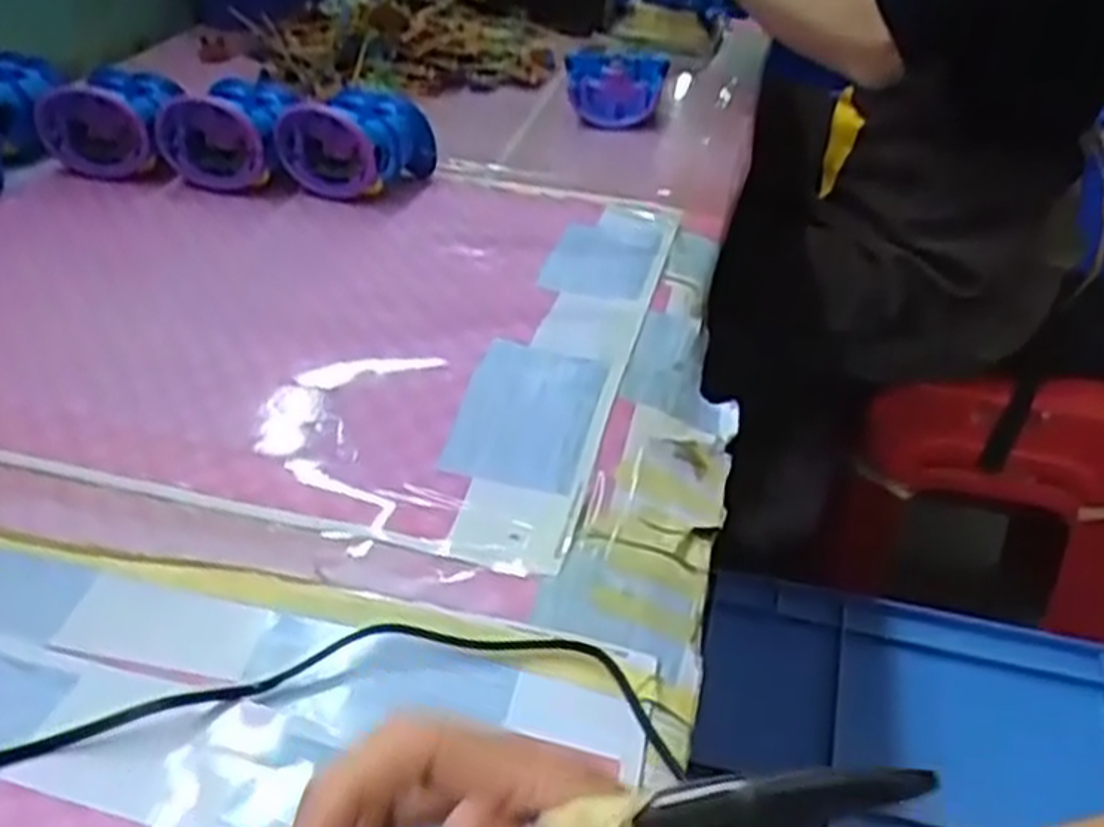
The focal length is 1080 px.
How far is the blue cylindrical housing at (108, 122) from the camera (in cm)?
79.4
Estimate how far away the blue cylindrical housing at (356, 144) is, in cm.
77.9
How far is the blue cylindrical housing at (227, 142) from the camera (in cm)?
78.8
